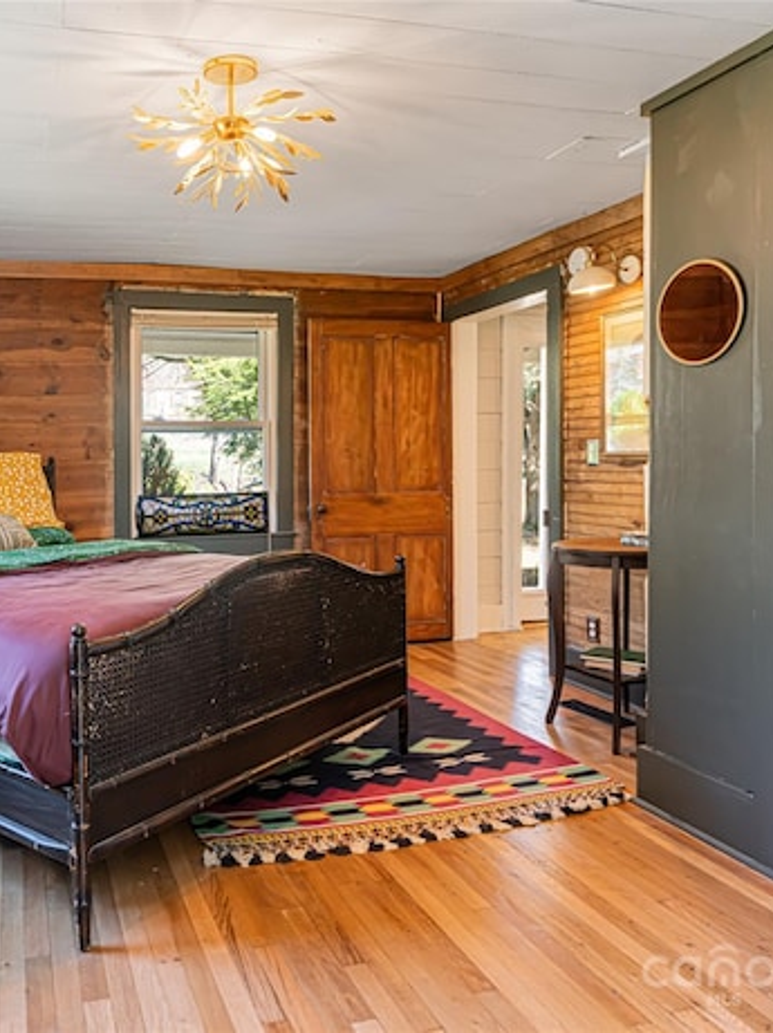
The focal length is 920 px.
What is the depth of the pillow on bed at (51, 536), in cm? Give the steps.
Edges: (32, 536), (74, 536)
True span: about 21.6 cm
Span in the image = 74 - 32 = 42 px
Depth = focal length * true span / span in the image = 920 * 21.6 / 42 = 473.1 cm
